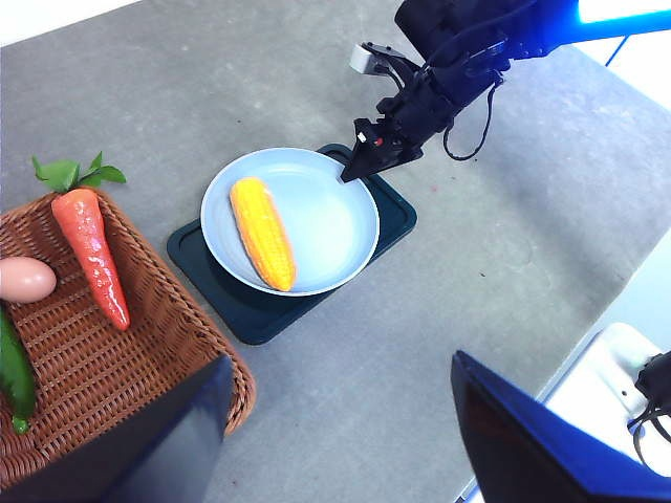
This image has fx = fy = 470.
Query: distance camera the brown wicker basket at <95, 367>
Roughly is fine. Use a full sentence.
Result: The brown wicker basket at <95, 367> sits 17in from the camera.
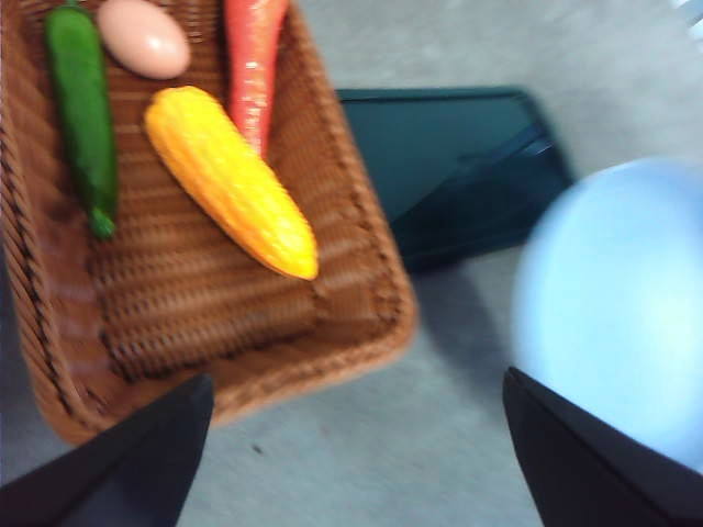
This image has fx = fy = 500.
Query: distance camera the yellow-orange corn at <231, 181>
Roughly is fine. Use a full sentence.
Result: The yellow-orange corn at <231, 181> sits 11in from the camera.
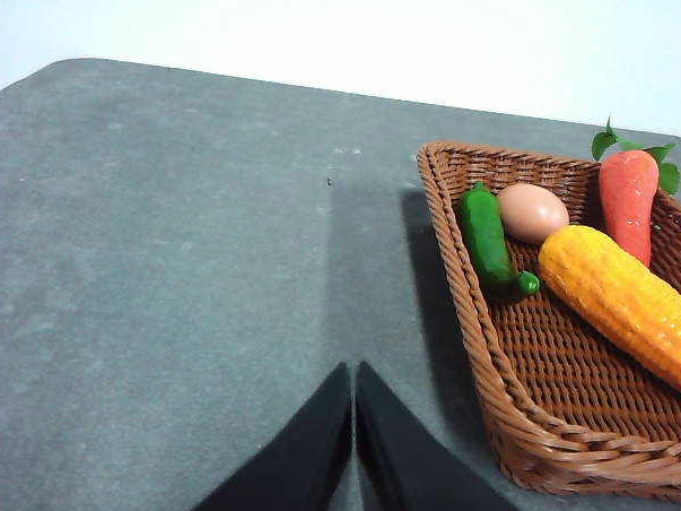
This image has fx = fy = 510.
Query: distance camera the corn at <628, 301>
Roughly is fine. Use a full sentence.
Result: The corn at <628, 301> sits 11in from the camera.
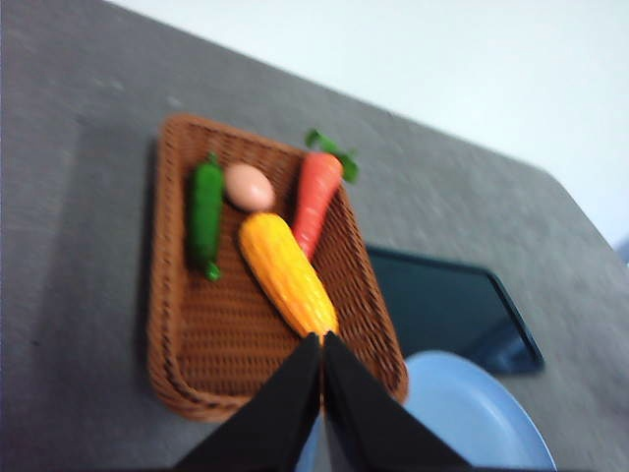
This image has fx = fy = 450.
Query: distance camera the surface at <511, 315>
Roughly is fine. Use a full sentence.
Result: The surface at <511, 315> sits 24in from the camera.
